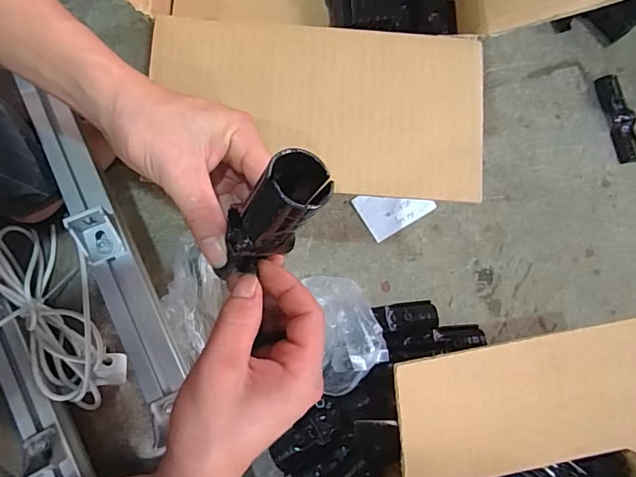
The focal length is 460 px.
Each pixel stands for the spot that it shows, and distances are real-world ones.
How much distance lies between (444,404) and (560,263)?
0.341m

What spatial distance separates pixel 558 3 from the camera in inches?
14.55

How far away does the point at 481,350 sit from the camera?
40.1 cm

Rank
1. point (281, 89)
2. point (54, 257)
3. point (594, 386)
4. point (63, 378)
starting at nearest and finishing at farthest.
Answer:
point (281, 89) < point (594, 386) < point (63, 378) < point (54, 257)

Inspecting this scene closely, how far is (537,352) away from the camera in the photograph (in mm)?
415

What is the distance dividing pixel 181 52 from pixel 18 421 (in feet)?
1.418

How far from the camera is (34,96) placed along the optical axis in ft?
1.484

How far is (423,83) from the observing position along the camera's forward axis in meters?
0.373

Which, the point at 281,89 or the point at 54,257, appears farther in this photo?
the point at 54,257

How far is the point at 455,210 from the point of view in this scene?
0.645 metres

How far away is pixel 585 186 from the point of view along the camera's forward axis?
67.4 cm

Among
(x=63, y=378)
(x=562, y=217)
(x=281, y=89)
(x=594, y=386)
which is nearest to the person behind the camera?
(x=281, y=89)

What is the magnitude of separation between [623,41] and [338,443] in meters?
0.711

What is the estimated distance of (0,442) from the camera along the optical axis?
50.2 centimetres

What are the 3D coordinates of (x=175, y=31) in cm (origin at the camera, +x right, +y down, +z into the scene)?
(-11.3, -16.4, 35.2)

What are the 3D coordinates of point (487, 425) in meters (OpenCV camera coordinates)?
(0.148, 0.165, 0.418)

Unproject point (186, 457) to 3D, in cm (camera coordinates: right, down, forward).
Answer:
(-6.9, 11.5, 23.4)

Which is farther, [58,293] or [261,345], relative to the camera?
[58,293]

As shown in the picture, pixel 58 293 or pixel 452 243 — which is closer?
pixel 58 293

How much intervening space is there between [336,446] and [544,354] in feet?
0.801

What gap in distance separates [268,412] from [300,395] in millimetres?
19

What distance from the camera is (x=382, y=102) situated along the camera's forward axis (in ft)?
1.181

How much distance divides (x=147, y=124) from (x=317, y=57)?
0.163m
